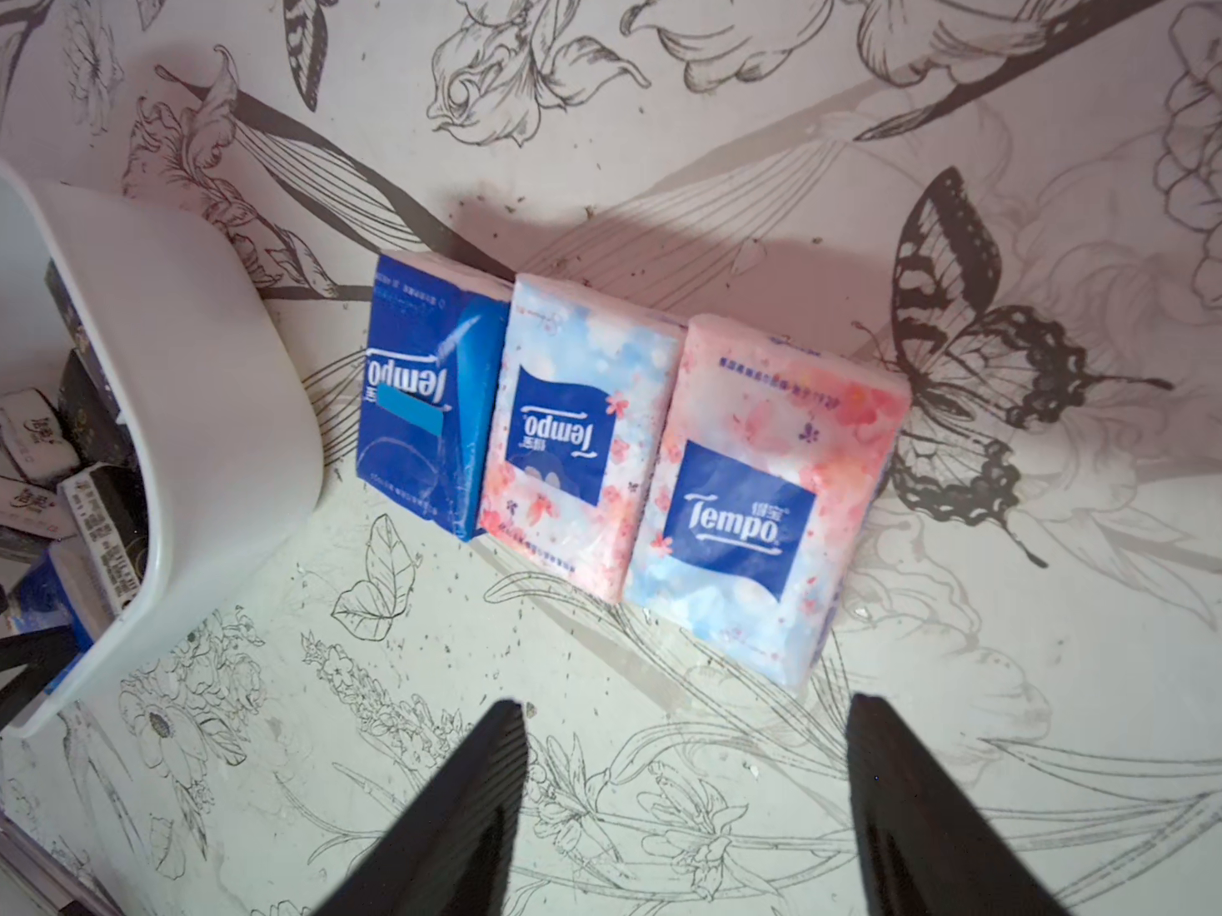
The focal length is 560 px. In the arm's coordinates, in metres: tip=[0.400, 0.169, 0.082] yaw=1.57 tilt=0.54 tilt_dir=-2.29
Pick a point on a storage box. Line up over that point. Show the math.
Storage box: pixel (205, 407)
Where the gripper would land: (766, 617)
Offset right in the picture ~ -0.195 m
Offset up in the picture ~ 0.040 m
Picture right, in the arm's axes = (cos(yaw), sin(yaw)) = (cos(1.57), sin(1.57)) = (0.001, 1.000)
Picture up, in the arm's axes = (-sin(yaw), cos(yaw)) = (-1.000, 0.001)
Move = offset right * picture right + offset up * picture up = -0.195 * (0.001, 1.000) + 0.040 * (-1.000, 0.001) = (-0.040, -0.195) m
Goal = tip + move = (0.400, 0.169) + (-0.040, -0.195) = (0.360, -0.026) m
Distance to move = sqrt((-0.040)**2 + (-0.195)**2) = 0.199 m
Lined up already (within 0.02 m)? 0.199 >= 0.02, so no
